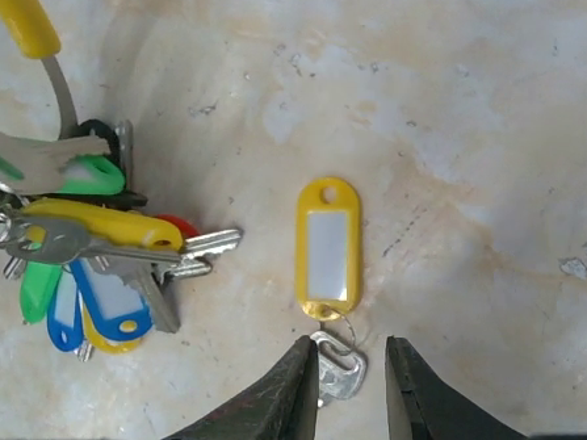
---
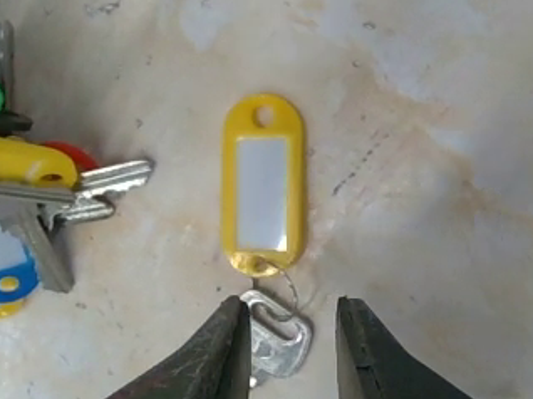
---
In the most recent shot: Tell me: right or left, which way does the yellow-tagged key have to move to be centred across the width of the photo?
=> Right.
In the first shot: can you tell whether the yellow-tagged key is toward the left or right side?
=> Left.
